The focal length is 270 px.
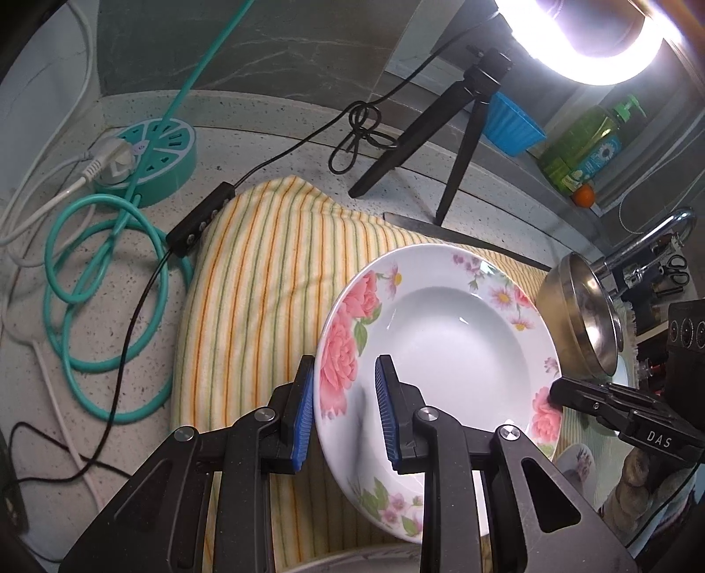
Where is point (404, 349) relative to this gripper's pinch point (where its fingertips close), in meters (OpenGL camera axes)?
(0.033, 0.003, -0.021)

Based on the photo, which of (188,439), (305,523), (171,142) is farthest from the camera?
(171,142)

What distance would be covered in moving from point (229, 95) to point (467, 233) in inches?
13.12

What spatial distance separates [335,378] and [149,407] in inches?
5.03

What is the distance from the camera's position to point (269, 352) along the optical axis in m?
0.145

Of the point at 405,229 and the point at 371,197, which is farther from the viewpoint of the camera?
the point at 371,197

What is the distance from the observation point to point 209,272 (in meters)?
0.146

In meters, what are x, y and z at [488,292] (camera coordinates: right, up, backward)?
(0.097, 0.000, -0.169)

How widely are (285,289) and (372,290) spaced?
2.25 inches

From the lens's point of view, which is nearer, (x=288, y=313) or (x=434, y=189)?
(x=288, y=313)

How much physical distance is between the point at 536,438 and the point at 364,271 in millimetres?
159

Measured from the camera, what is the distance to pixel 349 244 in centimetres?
20.0

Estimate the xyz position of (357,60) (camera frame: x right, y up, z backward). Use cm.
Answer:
(1.0, 24.2, -20.4)

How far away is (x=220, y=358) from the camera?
0.130 m

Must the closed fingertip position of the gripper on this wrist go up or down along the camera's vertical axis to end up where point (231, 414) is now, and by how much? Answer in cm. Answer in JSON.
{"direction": "down", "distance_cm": 2.8}

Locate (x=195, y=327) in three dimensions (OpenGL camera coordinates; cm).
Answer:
(-8.3, -1.9, -13.1)

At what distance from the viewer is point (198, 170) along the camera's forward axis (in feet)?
0.720

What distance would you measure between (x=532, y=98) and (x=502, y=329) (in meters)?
0.470

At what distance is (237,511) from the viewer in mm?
41

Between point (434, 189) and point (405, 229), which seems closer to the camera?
point (405, 229)

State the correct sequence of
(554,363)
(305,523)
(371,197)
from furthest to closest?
(371,197), (554,363), (305,523)

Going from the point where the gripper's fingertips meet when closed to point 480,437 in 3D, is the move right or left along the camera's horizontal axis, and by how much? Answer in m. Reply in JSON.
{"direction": "right", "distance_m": 0.042}

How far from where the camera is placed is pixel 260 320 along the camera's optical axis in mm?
150

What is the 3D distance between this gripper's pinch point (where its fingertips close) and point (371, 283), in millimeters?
42

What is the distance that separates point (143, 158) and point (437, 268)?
0.235 meters

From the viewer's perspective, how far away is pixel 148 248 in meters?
0.173

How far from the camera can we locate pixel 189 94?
0.206 metres
